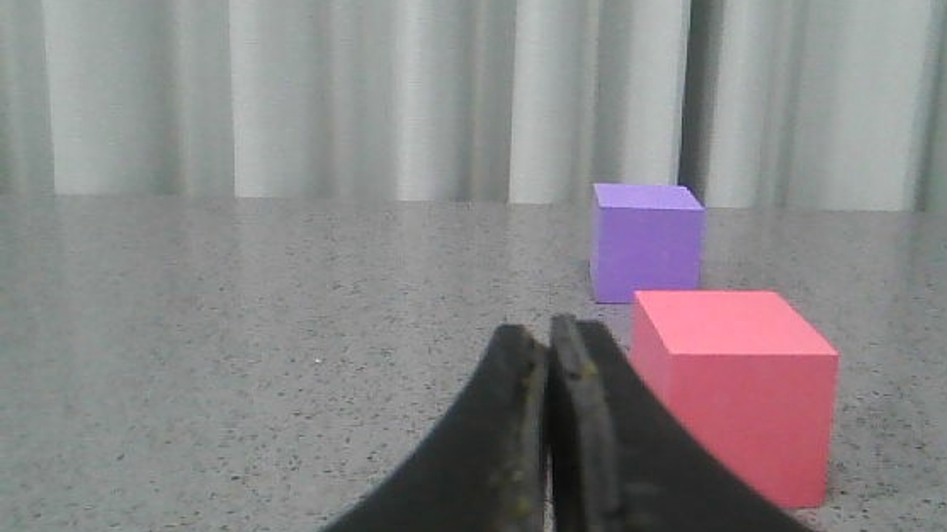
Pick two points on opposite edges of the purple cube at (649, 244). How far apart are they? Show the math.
Real size ≈ 6.4 cm
Opposite edges: (592, 243), (701, 246)
Apparent size = √((701 − 592)² + (246 − 243)²) = 109 px
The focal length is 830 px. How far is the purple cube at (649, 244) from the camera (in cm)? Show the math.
Distance = focal length × real size / apparent size = 830 × 6.4 / 109 = 48.7 cm
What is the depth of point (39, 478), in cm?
30.6
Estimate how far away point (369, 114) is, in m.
0.721
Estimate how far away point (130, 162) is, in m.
0.708
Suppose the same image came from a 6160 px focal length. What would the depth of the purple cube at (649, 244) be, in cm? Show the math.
Distance = focal length × real size / apparent size = 6160 × 6.4 / 109 = 361.7 cm
